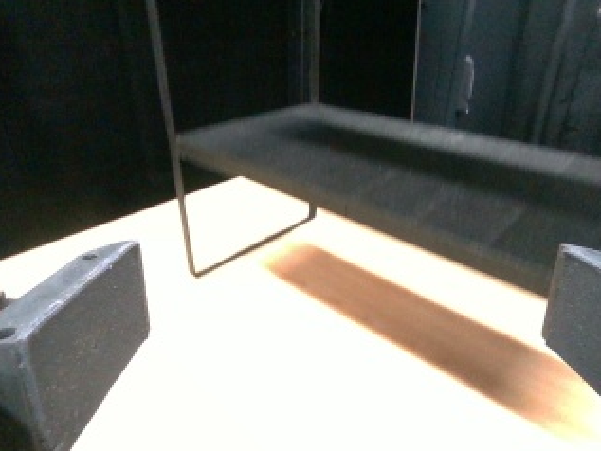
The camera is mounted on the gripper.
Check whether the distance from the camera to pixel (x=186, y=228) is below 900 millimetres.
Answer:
Yep.
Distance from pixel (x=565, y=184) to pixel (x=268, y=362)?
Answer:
229 millimetres.
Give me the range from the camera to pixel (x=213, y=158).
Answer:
313 millimetres.
